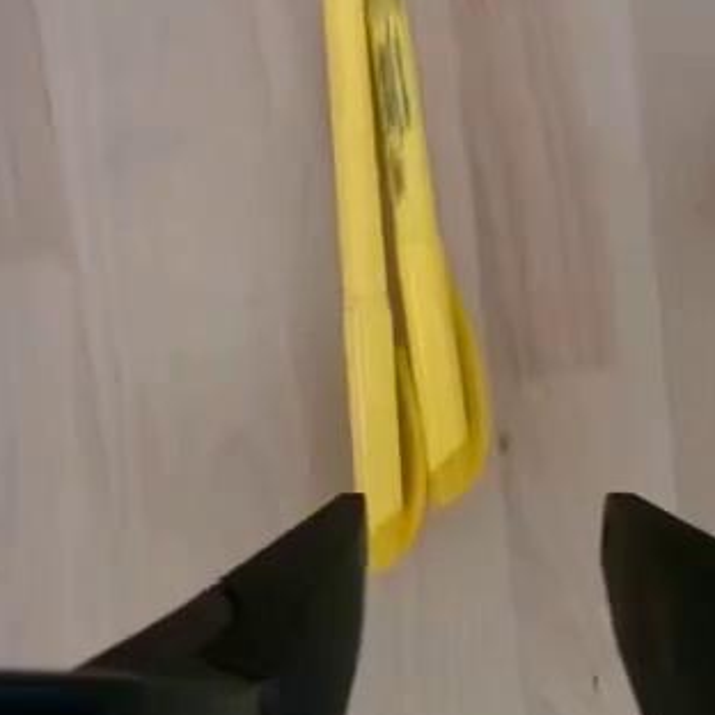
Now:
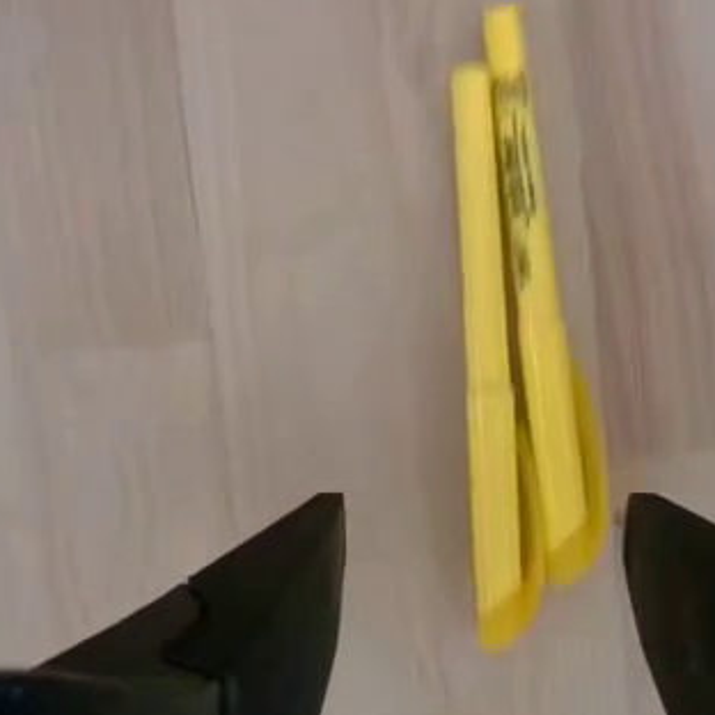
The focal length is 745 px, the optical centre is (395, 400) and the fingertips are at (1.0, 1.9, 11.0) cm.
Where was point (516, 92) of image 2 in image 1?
[389, 0]
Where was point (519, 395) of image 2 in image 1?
[397, 314]
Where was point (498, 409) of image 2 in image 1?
[375, 325]
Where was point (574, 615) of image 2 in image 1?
[458, 537]
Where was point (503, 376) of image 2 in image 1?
[379, 293]
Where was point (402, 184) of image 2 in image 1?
[268, 84]
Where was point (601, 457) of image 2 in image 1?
[483, 380]
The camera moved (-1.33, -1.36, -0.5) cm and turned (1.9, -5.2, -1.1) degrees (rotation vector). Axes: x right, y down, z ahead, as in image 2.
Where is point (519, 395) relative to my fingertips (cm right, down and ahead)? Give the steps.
Same point in image 1: (397, 314)
Lens distortion: small
Without the rotation = (397, 314) rotated by (-1.9, 5.2, 1.1) degrees = (466, 339)
Parallax in y = 339 - 395 = -56 px
Pixels from centre = 339 - 400 = -61 px
Depth = (focal length × move down - pixels from centre × move ahead) / parallax = (745 × (-1.36) - (-61) × (-0.5)) / (-56) = (-1013.2 - 30.5) / (-56) = -1043.7 / (-56) = 18.6 cm
Right of the camera = (x - centre x) × depth / focal length = (519 - 395) × 18.6 / 745 = 3.1 cm
Down from the camera = (y - centre y) × depth / focal length = (395 - 400) × 18.6 / 745 = -0.1 cm
Offset = (right, down, depth) - fingertips = (3.1, -0.1, 18.6) - (1.0, 1.9, 11.0) = (2.1, -2.0, 7.6) cm
Between the fingers? no
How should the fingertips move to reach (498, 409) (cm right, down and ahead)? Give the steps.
Same point in image 1: (375, 325)
Lens distortion: small
Without the rotation = (375, 325) rotated by (-1.9, 5.2, 1.1) degrees = (444, 350)
Parallax in y = 350 - 409 = -59 px
Pixels from centre = 350 - 400 = -50 px
Depth = (focal length × move down - pixels from centre × move ahead) / parallax = (745 × (-1.36) - (-50) × (-0.5)) / (-59) = (-1013.2 - 25) / (-59) = -1038.2 / (-59) = 17.6 cm
Right of the camera = (x - centre x) × depth / focal length = (498 - 395) × 17.6 / 745 = 2.4 cm
Down from the camera = (y - centre y) × depth / focal length = (409 - 400) × 17.6 / 745 = 0.2 cm
Offset = (right, down, depth) - fingertips = (2.4, 0.2, 17.6) - (1.0, 1.9, 11.0) = (1.4, -1.7, 6.6) cm
Between the fingers? no
